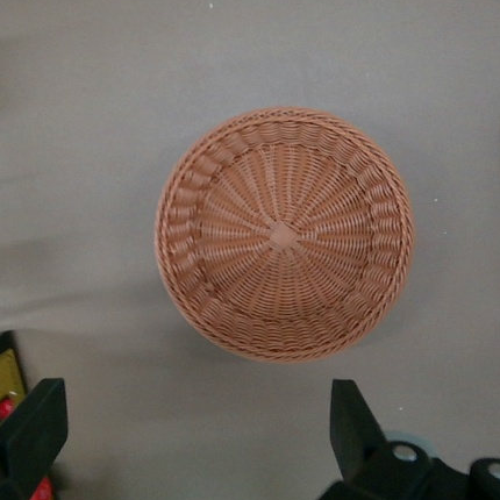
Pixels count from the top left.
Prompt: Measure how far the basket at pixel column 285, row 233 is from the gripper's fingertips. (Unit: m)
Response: About 0.403 m

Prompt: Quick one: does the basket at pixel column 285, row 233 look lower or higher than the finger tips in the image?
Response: Higher

